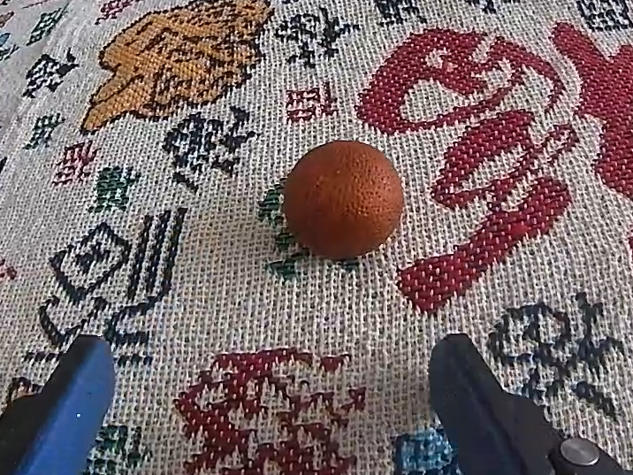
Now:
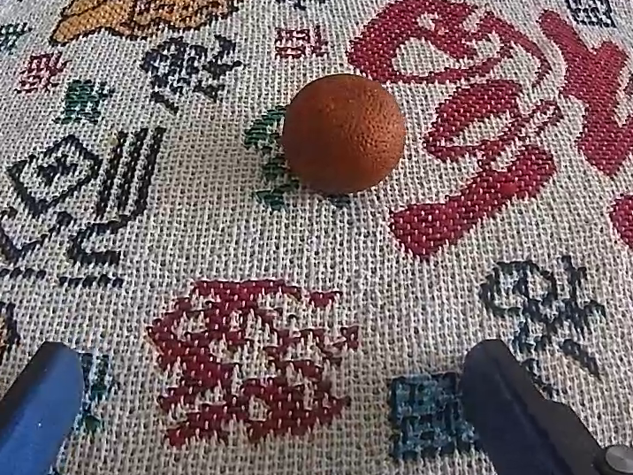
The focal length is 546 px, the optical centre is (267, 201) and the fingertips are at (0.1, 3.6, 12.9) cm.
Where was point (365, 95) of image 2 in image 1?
[355, 163]
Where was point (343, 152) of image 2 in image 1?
[341, 220]
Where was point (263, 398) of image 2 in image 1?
[277, 460]
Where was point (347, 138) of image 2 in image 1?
[342, 207]
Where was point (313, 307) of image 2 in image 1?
[323, 371]
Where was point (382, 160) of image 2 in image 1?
[377, 224]
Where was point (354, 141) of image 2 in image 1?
[350, 209]
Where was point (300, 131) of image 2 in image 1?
[298, 204]
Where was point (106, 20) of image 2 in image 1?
[130, 104]
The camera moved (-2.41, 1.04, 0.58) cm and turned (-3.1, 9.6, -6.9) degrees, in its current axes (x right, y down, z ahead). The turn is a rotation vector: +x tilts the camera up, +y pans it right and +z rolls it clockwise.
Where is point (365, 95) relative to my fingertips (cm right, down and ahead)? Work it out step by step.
Match in image 1: (355, 163)
Lens distortion: small
Corrected for the turn = (355, 163) rotated by (3.1, -9.6, 6.9) degrees = (269, 139)
Disparity in x = 269 − 365 = -96 px
Pixels from centre = 269 − 267 = 2 px
Depth = (focal length × move right − pixels from centre × move ahead) / disparity = (546 × (-2.41) − 2 × 0.58) / (-96) = (-1315.86 − 1.16) / (-96) = -1317.02 / (-96) = 13.7 cm
Right of the camera = (x − centre x) × depth / focal length = (365 − 267) × 13.7 / 546 = 2.5 cm
Down from the camera = (y − centre y) × depth / focal length = (95 − 201) × 13.7 / 546 = -2.7 cm
Offset = (right, down, depth) − fingertips = (2.5, -2.7, 13.7) − (0.1, 3.6, 12.9) = (2.4, -6.3, 0.8) cm
Would closing now pinch that exact spot? no
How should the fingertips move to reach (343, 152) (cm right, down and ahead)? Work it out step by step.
Match in image 1: (341, 220)
Lens distortion: small
Corrected for the turn = (341, 220) rotated by (3.1, -9.6, 6.9) degrees = (248, 194)
Disparity in x = 248 − 343 = -95 px
Pixels from centre = 248 − 267 = -19 px
Depth = (focal length × move right − pixels from centre × move ahead) / disparity = (546 × (-2.41) − (-19) × 0.58) / (-95) = (-1315.86 − (-11.02)) / (-95) = -1304.84 / (-95) = 13.7 cm
Right of the camera = (x − centre x) × depth / focal length = (343 − 267) × 13.7 / 546 = 1.9 cm
Down from the camera = (y − centre y) × depth / focal length = (152 − 201) × 13.7 / 546 = -1.2 cm
Offset = (right, down, depth) − fingertips = (1.9, -1.2, 13.7) − (0.1, 3.6, 12.9) = (1.8, -4.8, 0.8) cm
Would closing now pinch that exact spot? no
